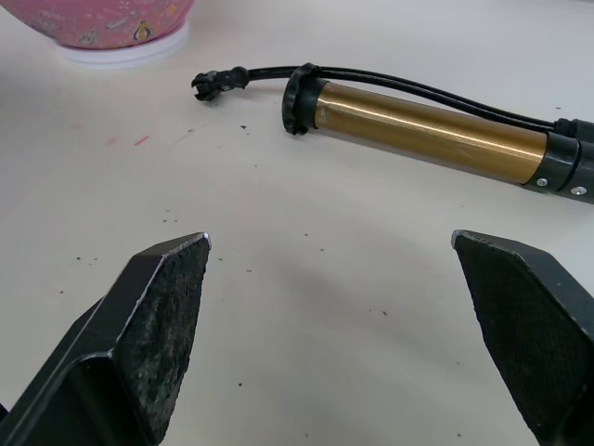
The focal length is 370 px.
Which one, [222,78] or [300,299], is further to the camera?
[222,78]

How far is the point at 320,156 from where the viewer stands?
0.800 ft

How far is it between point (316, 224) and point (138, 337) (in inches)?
5.63

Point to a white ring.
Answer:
(122, 51)

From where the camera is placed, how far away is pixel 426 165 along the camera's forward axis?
236 millimetres

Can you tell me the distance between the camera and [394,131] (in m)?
0.230

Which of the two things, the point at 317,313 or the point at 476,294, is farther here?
the point at 317,313

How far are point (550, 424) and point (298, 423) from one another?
0.223 feet

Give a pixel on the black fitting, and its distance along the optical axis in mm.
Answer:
[212, 83], 277 mm

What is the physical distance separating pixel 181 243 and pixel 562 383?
0.263ft

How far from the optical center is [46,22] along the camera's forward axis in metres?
0.299

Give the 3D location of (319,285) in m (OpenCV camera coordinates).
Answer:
(0.010, 0.029, 0.166)

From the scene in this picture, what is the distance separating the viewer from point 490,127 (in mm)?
218

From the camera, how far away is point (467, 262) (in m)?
0.095

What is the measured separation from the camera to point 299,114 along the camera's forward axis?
0.810 feet

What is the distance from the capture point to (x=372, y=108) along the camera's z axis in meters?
0.233

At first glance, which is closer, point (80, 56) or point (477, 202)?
point (477, 202)

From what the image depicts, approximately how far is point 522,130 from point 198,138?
0.693 ft

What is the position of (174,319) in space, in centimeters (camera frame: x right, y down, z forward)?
(-2.6, 2.0, 7.5)
